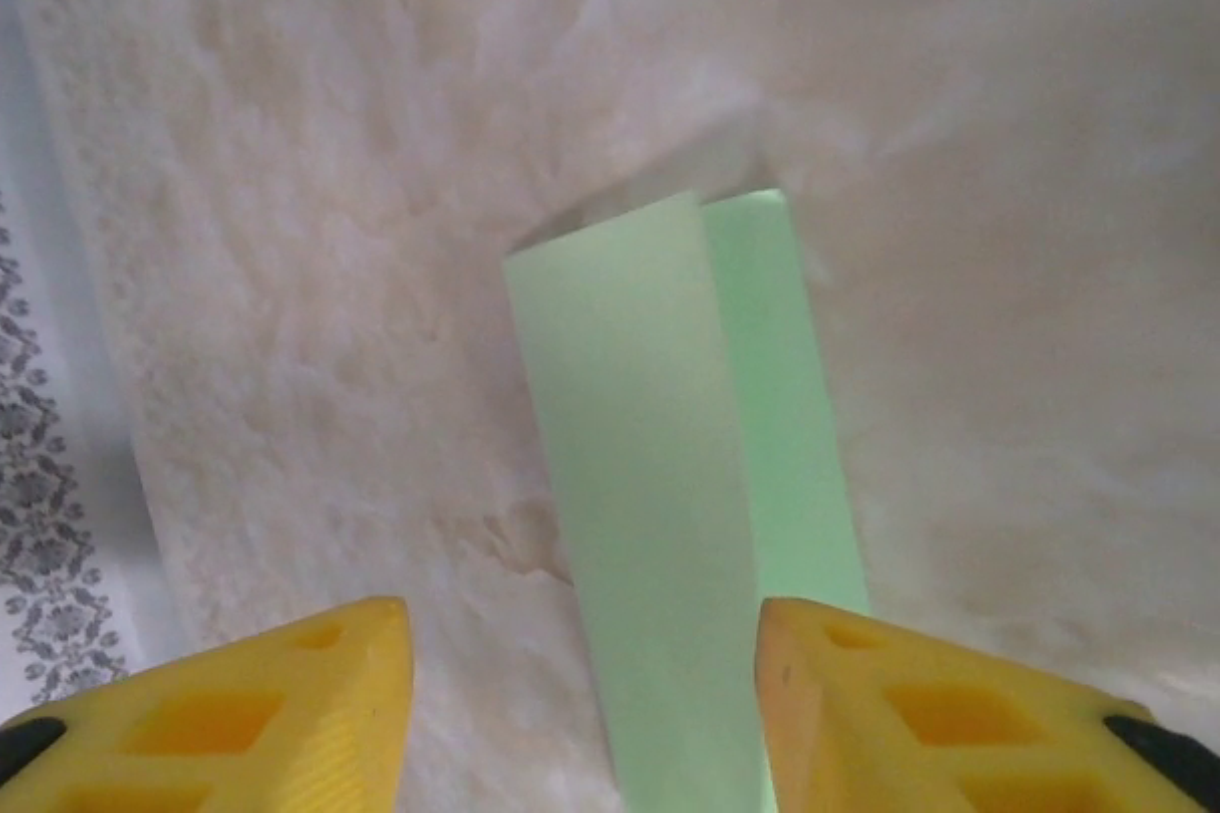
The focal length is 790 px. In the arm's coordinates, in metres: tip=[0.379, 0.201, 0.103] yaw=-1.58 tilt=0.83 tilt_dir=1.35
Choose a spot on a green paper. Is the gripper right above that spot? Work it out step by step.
Green paper: pixel (663, 316)
Spot straight below the gripper: (930, 422)
Error right in the image ≈ -0.064 m
Error up in the image ≈ 0.010 m
Image right, in the arm's axes = (cos(yaw), sin(yaw)) = (cos(-1.58), sin(-1.58)) = (-0.009, -1.000)
Image up, in the arm's axes = (-sin(yaw), cos(yaw)) = (1.000, -0.009)
Move = error right × image right + error up × image up = -0.064 × (-0.009, -1.000) + 0.010 × (1.000, -0.009) = (0.011, 0.064) m
Goal = tip + move = (0.379, 0.201) + (0.011, 0.064) = (0.390, 0.265) m
Distance to move = √(0.011² + 0.064²) = 0.065 m
Lined up (within 0.02 m)? 0.065 ≥ 0.02, so no
